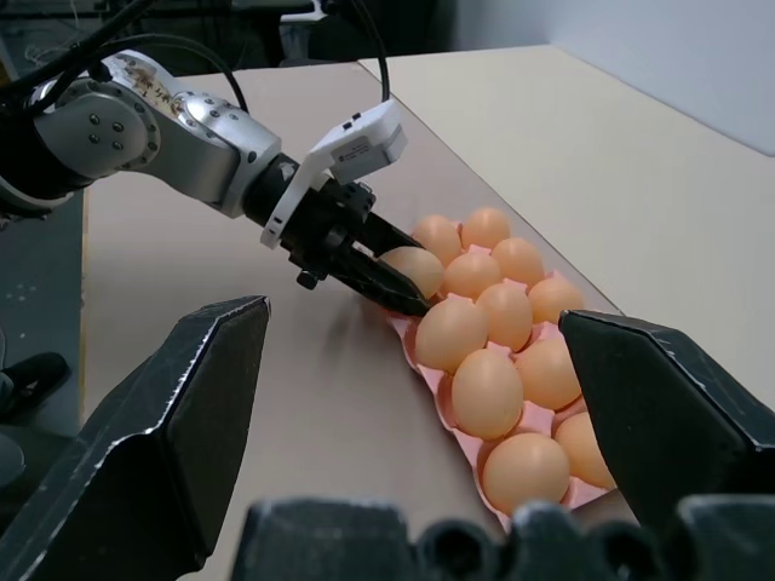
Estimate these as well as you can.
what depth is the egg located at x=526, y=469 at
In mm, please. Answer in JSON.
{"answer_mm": 235}

